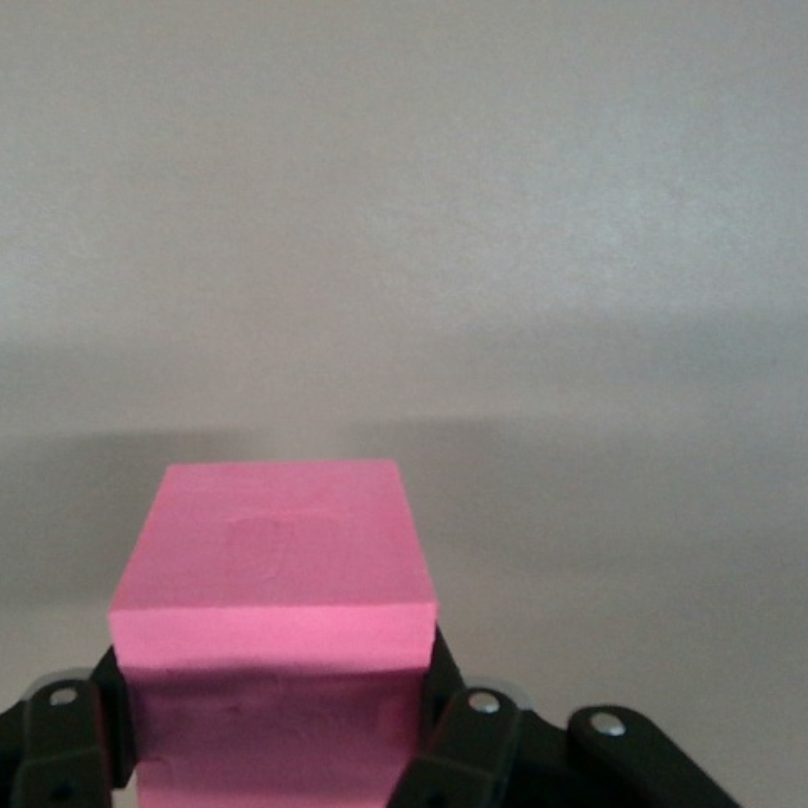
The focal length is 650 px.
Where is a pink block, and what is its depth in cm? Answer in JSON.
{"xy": [275, 615], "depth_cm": 11.7}
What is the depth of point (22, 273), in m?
0.279
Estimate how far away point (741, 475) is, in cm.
31.8
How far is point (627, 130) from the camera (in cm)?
28.5
